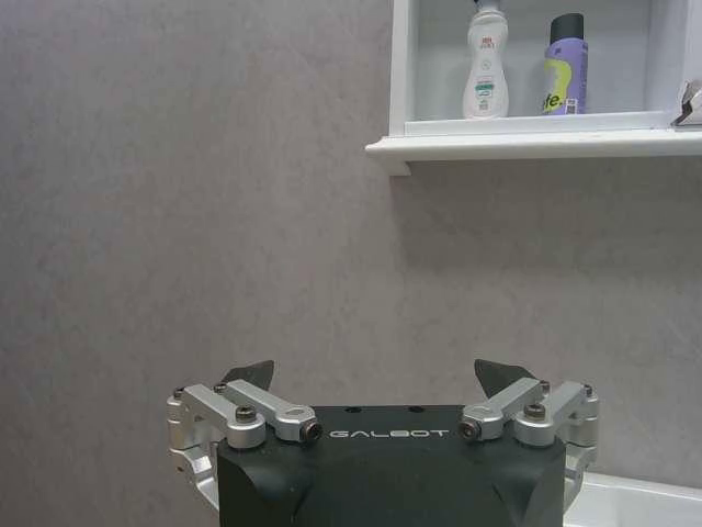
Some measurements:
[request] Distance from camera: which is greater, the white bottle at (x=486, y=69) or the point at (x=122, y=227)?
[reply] point at (x=122, y=227)
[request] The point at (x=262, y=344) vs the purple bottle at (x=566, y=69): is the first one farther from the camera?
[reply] yes
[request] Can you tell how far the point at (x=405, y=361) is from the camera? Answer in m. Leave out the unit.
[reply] 0.575
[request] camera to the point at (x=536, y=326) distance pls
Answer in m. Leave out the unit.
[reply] 0.528
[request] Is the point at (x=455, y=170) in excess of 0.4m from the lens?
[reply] yes
